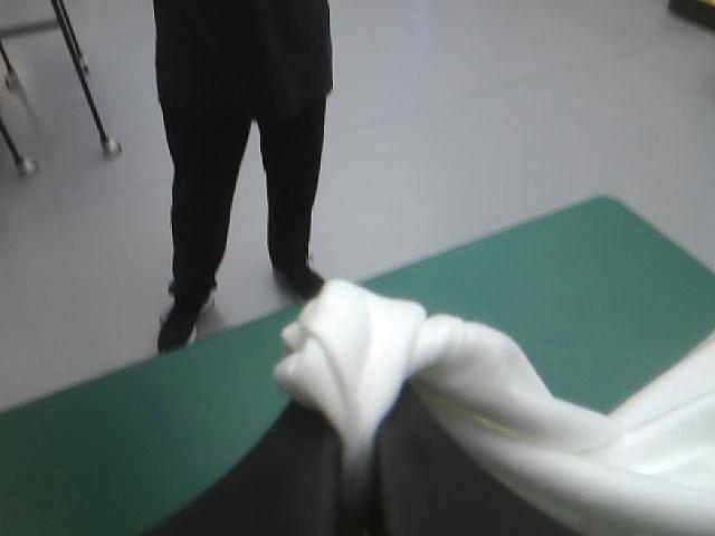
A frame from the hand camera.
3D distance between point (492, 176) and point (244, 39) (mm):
1496
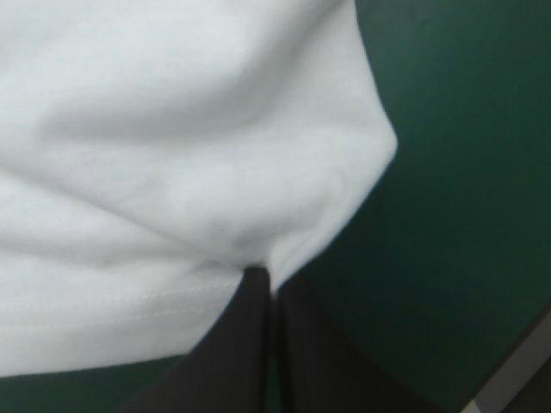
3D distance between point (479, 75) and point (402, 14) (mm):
24
